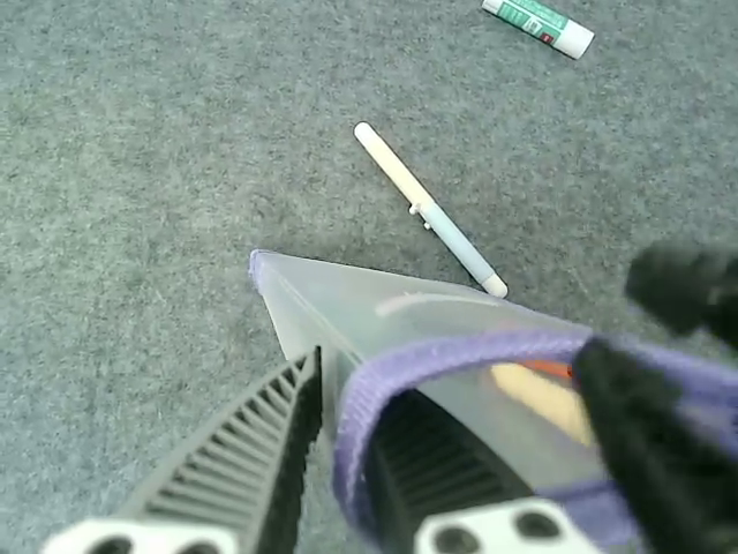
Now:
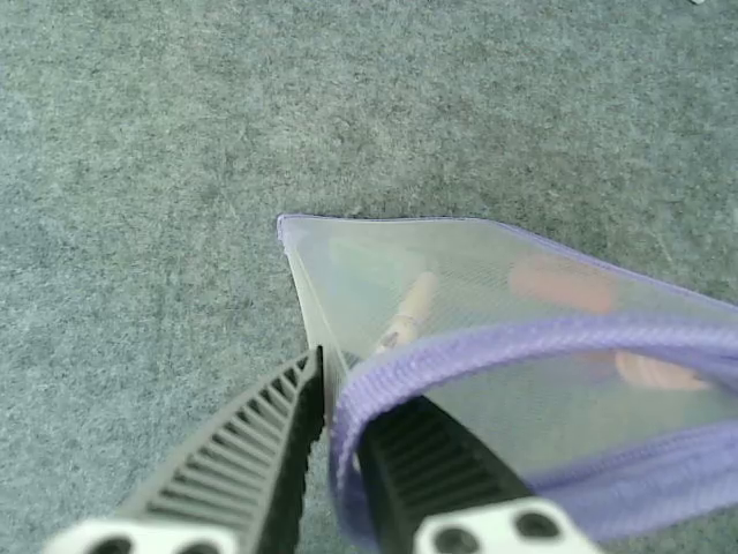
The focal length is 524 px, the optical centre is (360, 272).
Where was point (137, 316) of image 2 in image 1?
[68, 414]
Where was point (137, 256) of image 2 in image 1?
[65, 352]
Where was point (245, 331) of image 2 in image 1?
[180, 414]
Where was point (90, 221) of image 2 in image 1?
[14, 322]
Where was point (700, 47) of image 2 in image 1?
[585, 96]
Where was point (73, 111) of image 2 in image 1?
out of view
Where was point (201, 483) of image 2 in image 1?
on the gripper
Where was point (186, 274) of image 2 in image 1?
[116, 363]
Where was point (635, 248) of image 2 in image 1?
[554, 285]
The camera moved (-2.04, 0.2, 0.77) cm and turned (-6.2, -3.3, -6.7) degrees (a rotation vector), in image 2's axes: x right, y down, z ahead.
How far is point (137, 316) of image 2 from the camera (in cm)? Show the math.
In image 1: (68, 414)
Lens distortion: small
Corrected for the turn = (68, 414) rotated by (6.2, 3.3, 6.7) degrees = (101, 320)
Shift in x = 101 - 137 = -36 px
Pixels from centre = 101 - 360 = -259 px
Depth = (focal length × move right - pixels from centre × move ahead) / shift = (524 × (-2.04) - (-259) × 0.77) / (-36) = (-1068.96 - (-199.43)) / (-36) = -869.53 / (-36) = 24.2 cm
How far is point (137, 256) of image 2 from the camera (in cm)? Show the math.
In image 1: (65, 352)
Lens distortion: small
Corrected for the turn = (65, 352) rotated by (6.2, 3.3, 6.7) degrees = (102, 261)
Shift in x = 102 - 137 = -35 px
Pixels from centre = 102 - 360 = -258 px
Depth = (focal length × move right - pixels from centre × move ahead) / shift = (524 × (-2.04) - (-258) × 0.77) / (-35) = (-1068.96 - (-198.66)) / (-35) = -870.3 / (-35) = 24.9 cm
